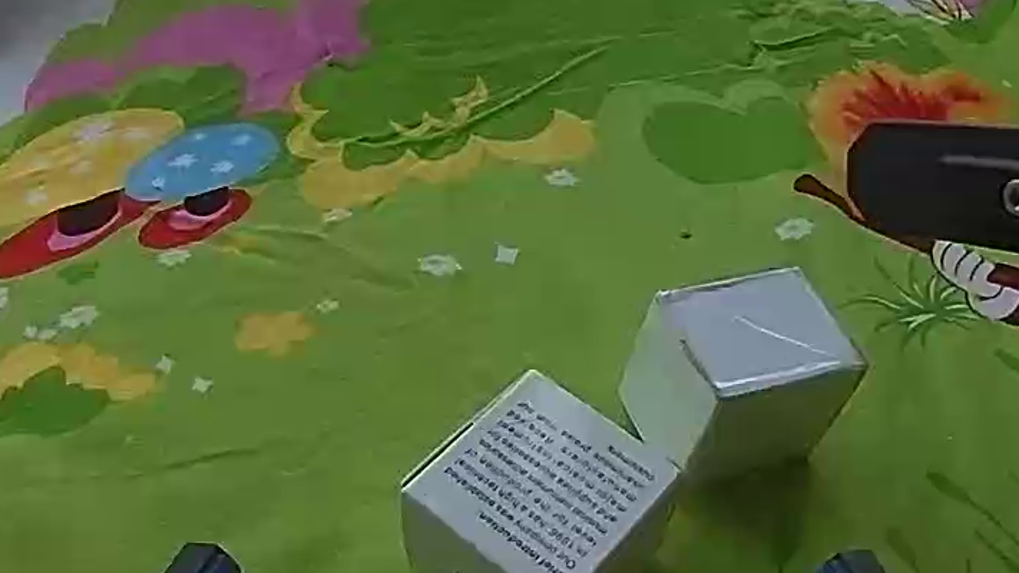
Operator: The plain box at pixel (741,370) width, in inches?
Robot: 2.3 in
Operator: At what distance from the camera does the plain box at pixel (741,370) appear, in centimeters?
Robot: 18.9 cm
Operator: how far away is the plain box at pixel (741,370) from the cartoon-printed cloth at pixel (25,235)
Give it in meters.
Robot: 0.236 m
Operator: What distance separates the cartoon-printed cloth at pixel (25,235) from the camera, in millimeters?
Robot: 269 mm
